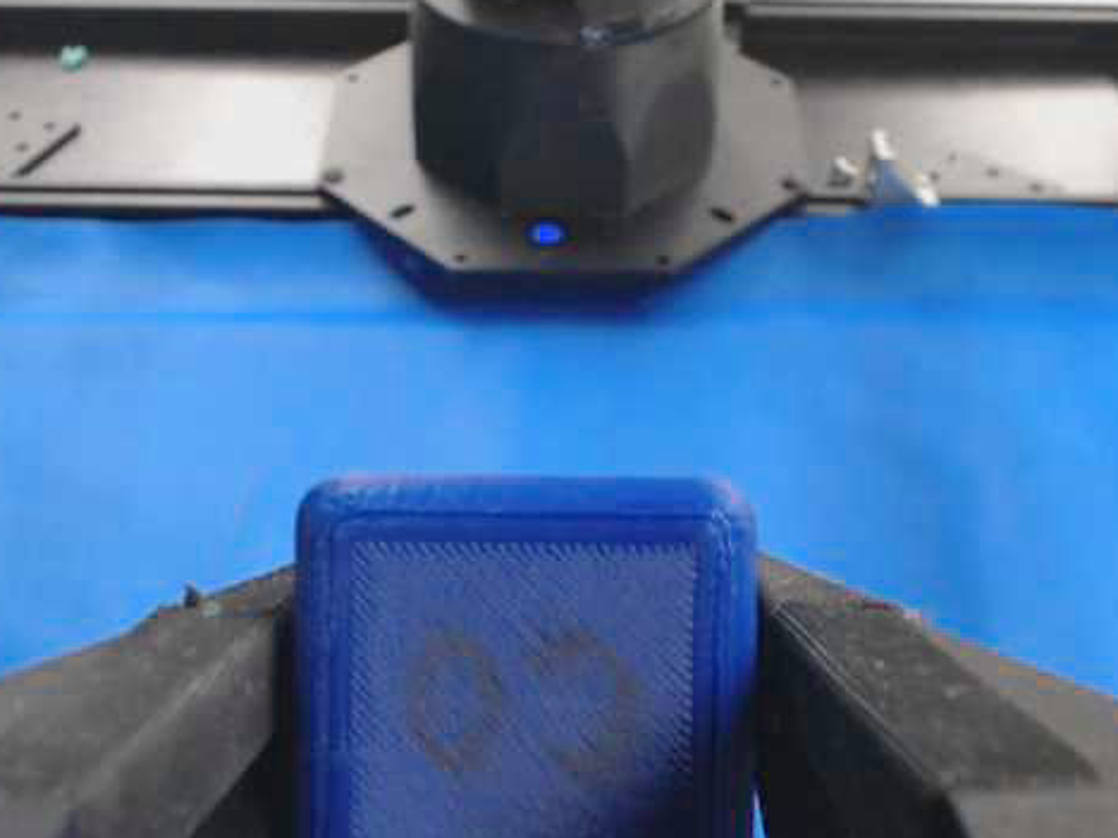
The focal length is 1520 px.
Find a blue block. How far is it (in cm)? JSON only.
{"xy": [526, 695], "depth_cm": 13.8}
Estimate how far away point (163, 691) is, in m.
0.115
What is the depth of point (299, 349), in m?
0.578
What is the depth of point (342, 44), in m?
0.742
